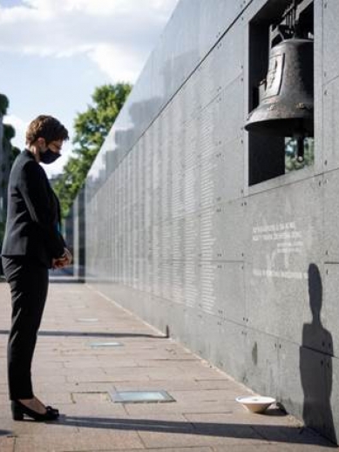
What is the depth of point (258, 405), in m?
4.879
